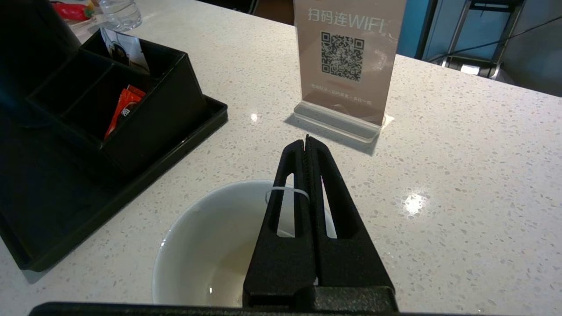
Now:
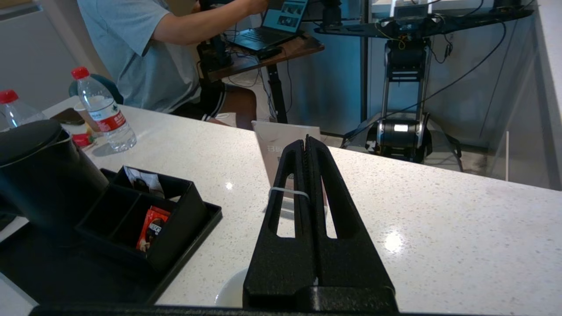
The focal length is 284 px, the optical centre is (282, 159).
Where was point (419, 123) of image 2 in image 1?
[496, 67]
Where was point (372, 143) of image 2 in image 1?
hidden
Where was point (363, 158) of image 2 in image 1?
[443, 73]
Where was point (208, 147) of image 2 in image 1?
[226, 36]
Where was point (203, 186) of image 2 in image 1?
[211, 81]
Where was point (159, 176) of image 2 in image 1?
[141, 42]
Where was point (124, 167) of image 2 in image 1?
[100, 28]
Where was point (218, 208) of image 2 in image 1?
[223, 106]
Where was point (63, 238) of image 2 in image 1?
[20, 114]
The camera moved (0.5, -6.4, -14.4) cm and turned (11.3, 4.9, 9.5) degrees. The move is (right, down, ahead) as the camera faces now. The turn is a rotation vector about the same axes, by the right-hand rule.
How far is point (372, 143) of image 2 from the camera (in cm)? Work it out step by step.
In image 1: hidden, so can't triangulate
Estimated depth ≈ 149.4 cm
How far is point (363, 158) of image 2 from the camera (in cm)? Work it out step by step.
In image 1: (443, 73)
Lens distortion: small
With the camera's turn undone = (443, 73) rotated by (-11.3, -4.9, -9.5) degrees = (396, 112)
Disparity in y = 112 − 158 = -46 px
Pixels from centre = 112 − 159 = -47 px
Depth = (focal length × move down − pixels from centre × move ahead) / disparity = (284 × (-6.4) − (-47) × (-14.4)) / (-46) = (-1817.6 − 676.8) / (-46) = -2494.4 / (-46) = 54.2 cm
